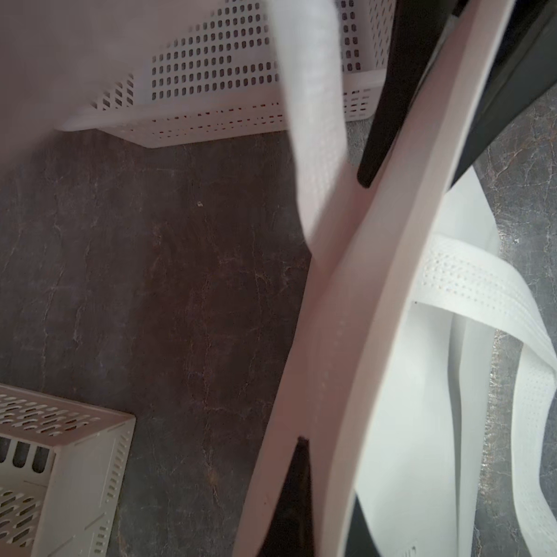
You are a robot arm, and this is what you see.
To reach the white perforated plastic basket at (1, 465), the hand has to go left.
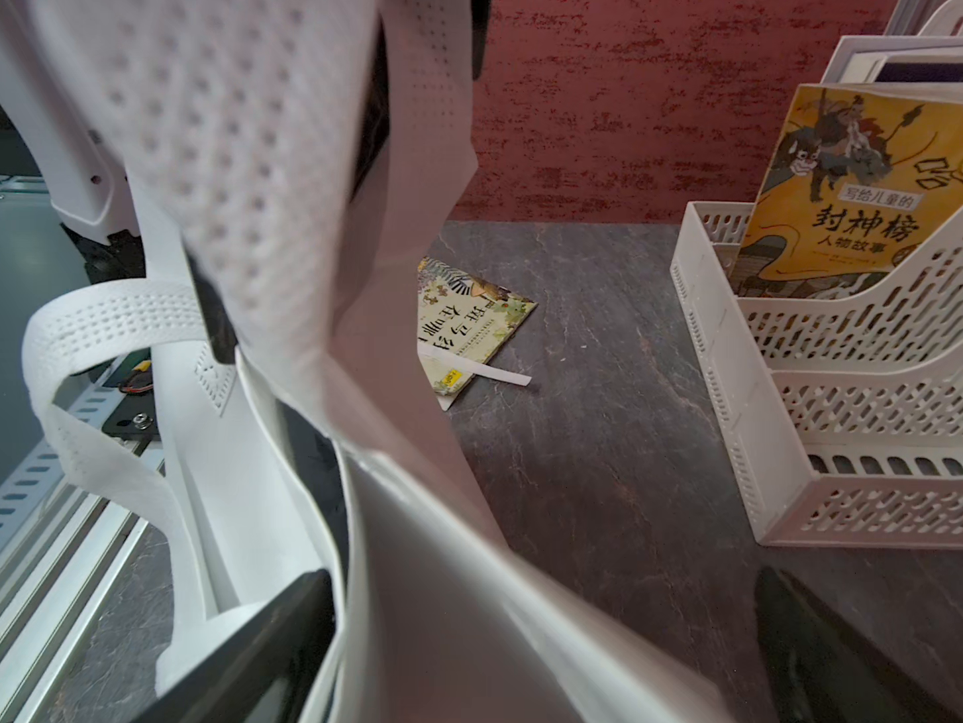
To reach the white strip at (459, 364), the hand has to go left.
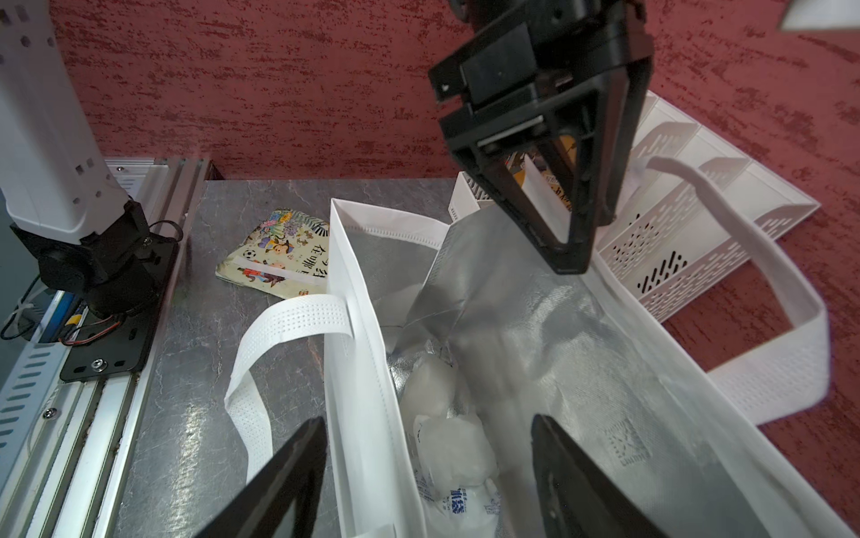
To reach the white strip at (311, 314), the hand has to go left.
